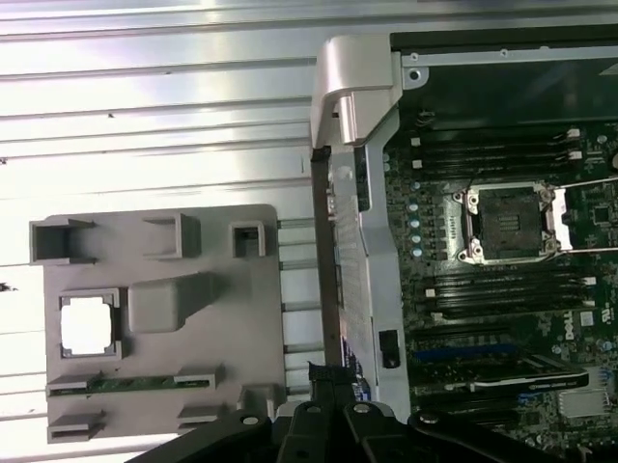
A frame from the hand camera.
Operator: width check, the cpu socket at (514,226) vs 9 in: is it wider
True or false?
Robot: false
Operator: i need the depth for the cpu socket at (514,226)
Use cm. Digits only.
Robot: 35.6
